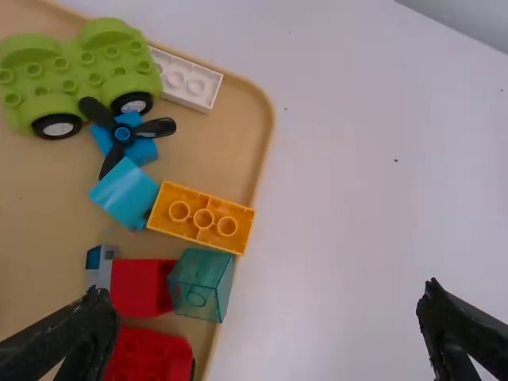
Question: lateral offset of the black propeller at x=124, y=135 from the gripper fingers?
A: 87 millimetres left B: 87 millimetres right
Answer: A

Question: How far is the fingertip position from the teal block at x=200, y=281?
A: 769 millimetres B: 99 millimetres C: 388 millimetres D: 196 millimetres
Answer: B

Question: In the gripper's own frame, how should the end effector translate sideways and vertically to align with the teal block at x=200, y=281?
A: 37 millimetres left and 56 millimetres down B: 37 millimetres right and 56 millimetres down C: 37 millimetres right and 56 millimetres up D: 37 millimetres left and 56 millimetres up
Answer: A

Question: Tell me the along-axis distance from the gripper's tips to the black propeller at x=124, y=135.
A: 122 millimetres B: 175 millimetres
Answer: A

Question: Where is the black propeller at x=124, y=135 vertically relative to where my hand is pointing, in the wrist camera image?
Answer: 20 millimetres up.

